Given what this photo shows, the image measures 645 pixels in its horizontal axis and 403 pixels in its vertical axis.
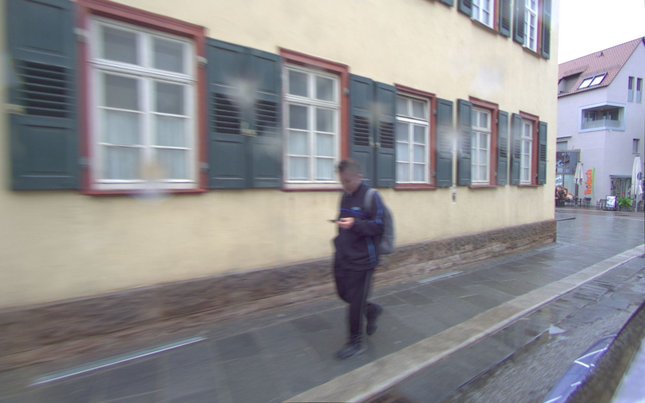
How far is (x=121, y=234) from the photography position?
3.00 m

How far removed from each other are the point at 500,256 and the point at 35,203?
7566 mm

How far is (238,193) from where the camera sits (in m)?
3.69

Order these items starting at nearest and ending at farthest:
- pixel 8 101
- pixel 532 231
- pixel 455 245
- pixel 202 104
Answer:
pixel 8 101 → pixel 202 104 → pixel 455 245 → pixel 532 231

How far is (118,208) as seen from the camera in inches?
119

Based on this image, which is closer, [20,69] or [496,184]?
[20,69]

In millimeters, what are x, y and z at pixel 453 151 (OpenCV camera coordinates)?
(2388, -789, 5905)

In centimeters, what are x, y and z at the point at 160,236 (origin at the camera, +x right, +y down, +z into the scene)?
(-151, 36, 320)

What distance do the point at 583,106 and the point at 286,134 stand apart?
1591 inches

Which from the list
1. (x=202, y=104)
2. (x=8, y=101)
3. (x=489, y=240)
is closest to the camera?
(x=8, y=101)

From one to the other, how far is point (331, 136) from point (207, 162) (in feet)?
6.17

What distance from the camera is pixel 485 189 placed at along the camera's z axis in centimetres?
677

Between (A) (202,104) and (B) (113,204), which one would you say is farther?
(A) (202,104)

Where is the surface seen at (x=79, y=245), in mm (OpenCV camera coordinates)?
(-2010, 387, 2809)

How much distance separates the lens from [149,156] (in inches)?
128

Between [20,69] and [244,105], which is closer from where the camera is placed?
[20,69]

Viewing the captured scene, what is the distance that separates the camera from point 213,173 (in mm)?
3457

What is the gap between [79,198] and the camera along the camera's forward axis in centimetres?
282

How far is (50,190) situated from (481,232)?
264 inches

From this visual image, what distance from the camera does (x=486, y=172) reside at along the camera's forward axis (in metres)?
7.09

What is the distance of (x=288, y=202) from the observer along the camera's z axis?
4043 millimetres

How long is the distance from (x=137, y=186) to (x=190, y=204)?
50cm

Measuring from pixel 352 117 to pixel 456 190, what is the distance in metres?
2.81
